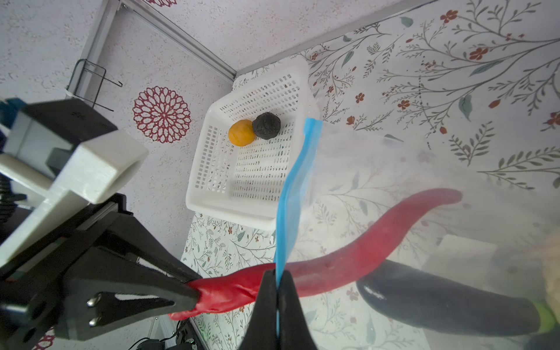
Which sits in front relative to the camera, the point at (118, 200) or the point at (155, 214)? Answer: The point at (118, 200).
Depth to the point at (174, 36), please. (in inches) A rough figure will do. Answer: 25 inches.
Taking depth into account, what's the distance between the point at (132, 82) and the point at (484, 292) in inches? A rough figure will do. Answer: 32 inches.
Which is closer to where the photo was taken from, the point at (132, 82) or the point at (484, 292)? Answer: The point at (484, 292).
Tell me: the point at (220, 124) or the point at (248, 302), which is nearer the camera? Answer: The point at (248, 302).
